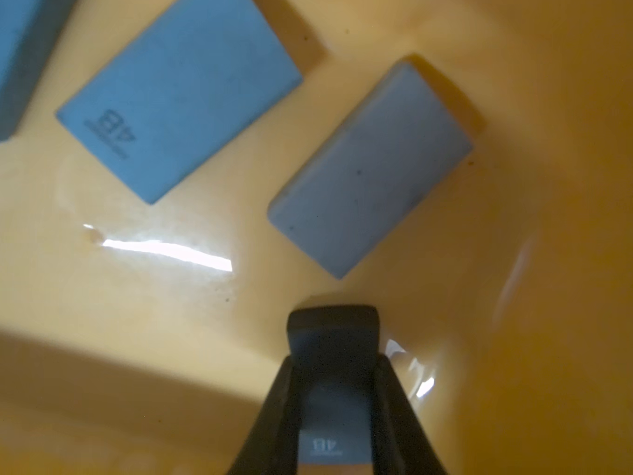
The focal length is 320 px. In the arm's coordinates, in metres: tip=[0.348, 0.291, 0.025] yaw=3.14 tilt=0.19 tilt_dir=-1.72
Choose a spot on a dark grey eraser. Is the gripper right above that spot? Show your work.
Dark grey eraser: pixel (334, 429)
Spot straight below the gripper: (338, 373)
Offset right in the picture ≈ -0.002 m
Offset up in the picture ≈ -0.010 m
Picture right, in the arm's axes = (cos(yaw), sin(yaw)) = (cos(3.14), sin(3.14)) = (-1.000, 0.002)
Picture up, in the arm's axes = (-sin(yaw), cos(yaw)) = (-0.002, -1.000)
Move = offset right × picture right + offset up × picture up = -0.002 × (-1.000, 0.002) + (-0.010) × (-0.002, -1.000) = (0.002, 0.010) m
New position = tip + move = (0.348, 0.291) + (0.002, 0.010) = (0.350, 0.301) m
Length of the move = √(0.002² + 0.010²) = 0.010 m
Lined up (within 0.02 m)? 0.010 < 0.02, so yes
